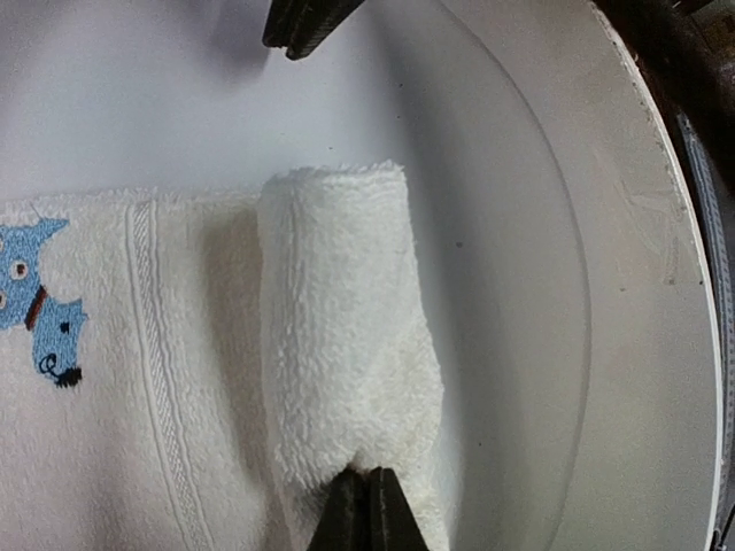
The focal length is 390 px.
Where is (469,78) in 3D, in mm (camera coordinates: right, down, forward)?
(53, -95, 167)

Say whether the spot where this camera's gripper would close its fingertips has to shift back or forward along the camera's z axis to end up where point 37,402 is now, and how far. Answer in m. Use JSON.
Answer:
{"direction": "back", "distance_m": 0.018}

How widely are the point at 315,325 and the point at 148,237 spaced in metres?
0.054

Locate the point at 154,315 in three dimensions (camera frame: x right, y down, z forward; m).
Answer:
(-0.052, 0.010, 0.092)

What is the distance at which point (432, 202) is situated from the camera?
0.470 feet

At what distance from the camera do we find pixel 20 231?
0.079 m

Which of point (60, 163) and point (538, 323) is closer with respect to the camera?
point (60, 163)

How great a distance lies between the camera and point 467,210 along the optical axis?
150 mm

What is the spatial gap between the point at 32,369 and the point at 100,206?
48 millimetres

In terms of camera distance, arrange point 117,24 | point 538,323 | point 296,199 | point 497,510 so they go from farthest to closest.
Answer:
point 538,323, point 497,510, point 117,24, point 296,199

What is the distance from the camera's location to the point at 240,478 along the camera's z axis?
95mm

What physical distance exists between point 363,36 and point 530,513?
0.712 feet

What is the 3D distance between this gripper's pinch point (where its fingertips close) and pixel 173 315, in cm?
6.7

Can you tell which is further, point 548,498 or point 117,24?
point 548,498

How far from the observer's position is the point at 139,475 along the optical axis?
0.276 feet

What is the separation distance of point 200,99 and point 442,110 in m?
0.098

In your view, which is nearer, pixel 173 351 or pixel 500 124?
pixel 173 351

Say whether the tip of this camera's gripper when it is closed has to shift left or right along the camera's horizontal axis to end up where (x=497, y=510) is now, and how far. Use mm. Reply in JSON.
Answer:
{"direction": "right", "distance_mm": 54}

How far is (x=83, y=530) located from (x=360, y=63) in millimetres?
185

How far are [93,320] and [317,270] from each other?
6.2 centimetres

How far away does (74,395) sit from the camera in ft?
0.263

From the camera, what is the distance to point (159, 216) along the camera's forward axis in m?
0.098

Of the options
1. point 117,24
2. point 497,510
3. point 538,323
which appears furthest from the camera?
point 538,323

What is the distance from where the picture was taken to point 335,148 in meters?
0.131

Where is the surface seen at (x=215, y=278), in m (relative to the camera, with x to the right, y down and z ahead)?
(-0.038, 0.000, 0.102)

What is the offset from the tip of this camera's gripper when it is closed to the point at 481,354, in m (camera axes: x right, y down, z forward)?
(0.044, -0.025, 0.048)

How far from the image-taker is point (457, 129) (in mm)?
156
